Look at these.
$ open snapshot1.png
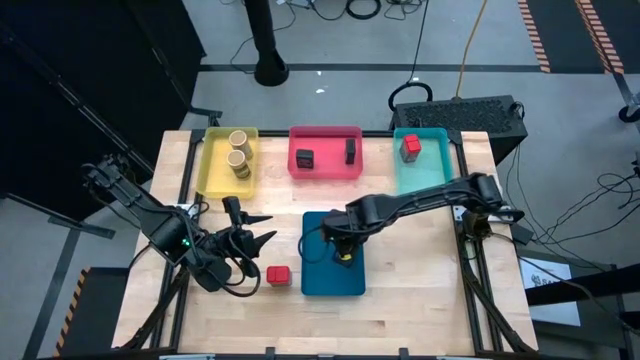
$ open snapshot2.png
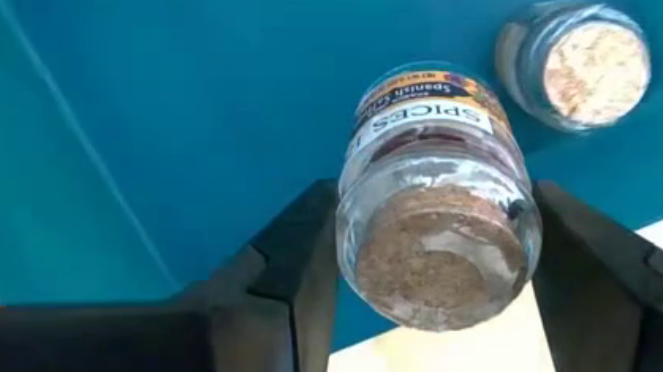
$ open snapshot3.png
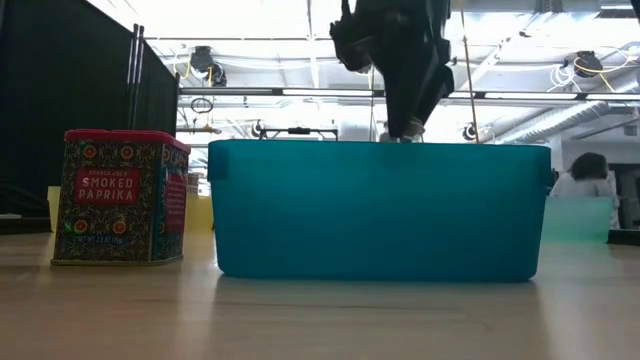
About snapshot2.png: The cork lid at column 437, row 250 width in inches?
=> roughly 1 inch
